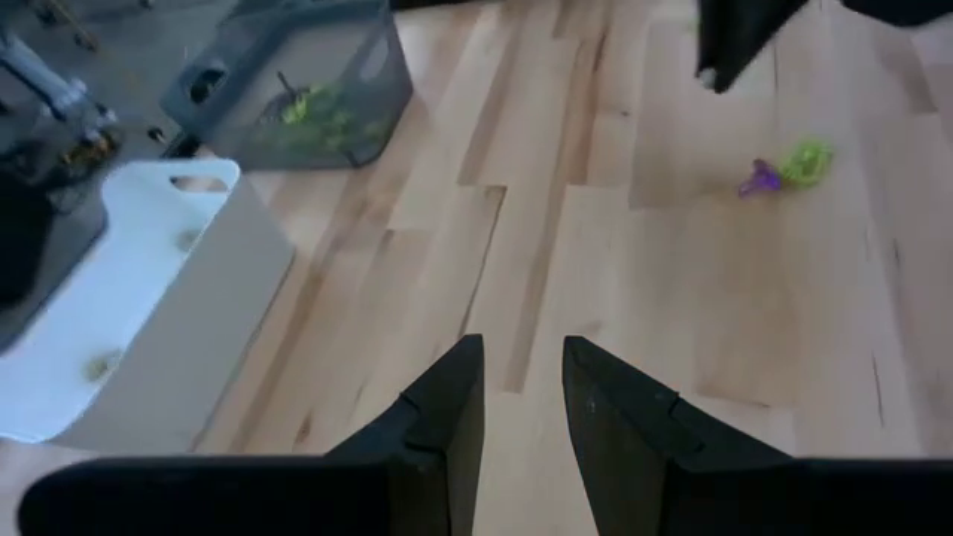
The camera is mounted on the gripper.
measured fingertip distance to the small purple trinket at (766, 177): 26 cm.
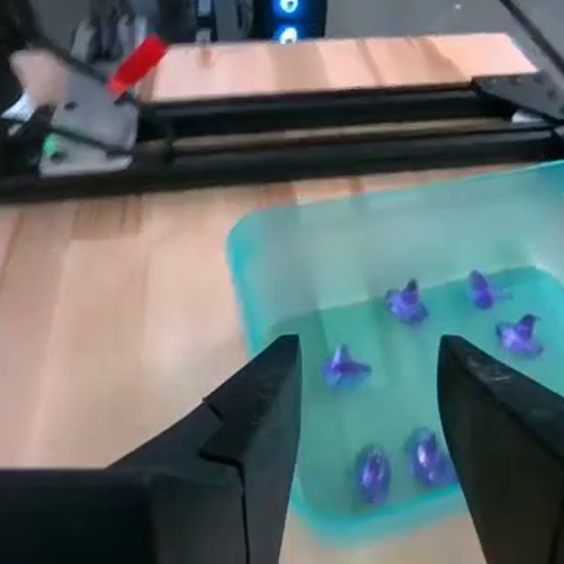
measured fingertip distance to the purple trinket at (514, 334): 16 cm.
